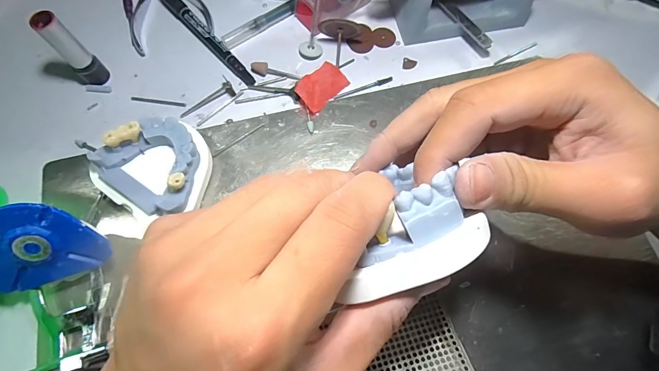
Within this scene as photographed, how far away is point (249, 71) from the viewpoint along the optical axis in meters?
0.273

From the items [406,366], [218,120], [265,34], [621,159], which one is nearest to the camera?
[621,159]

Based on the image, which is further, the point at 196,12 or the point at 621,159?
the point at 196,12

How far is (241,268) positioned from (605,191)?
129 mm

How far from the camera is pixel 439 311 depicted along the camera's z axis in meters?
0.210

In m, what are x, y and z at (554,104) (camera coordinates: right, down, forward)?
(0.086, -0.031, 0.131)

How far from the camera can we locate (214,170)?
246mm

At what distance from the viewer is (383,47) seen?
0.288 meters

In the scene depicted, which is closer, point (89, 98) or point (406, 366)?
point (406, 366)

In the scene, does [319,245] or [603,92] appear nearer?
[319,245]

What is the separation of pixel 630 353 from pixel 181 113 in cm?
34.2

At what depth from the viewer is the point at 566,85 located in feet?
0.424

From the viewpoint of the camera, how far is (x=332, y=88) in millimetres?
268

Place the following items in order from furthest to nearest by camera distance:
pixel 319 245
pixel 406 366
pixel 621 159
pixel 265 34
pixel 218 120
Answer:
pixel 265 34 > pixel 218 120 > pixel 406 366 > pixel 621 159 > pixel 319 245

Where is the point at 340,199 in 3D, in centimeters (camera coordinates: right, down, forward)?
(0.4, 0.5, 11.5)

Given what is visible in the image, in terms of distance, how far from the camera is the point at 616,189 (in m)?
0.121

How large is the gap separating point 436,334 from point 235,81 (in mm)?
232

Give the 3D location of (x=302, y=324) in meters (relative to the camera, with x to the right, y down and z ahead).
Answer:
(-0.008, 0.039, 0.098)

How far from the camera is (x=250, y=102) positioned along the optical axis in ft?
0.883

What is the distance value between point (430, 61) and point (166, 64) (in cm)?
21.8

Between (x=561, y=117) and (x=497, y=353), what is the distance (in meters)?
0.148

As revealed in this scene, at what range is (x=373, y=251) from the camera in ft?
0.423

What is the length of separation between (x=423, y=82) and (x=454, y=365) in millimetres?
203
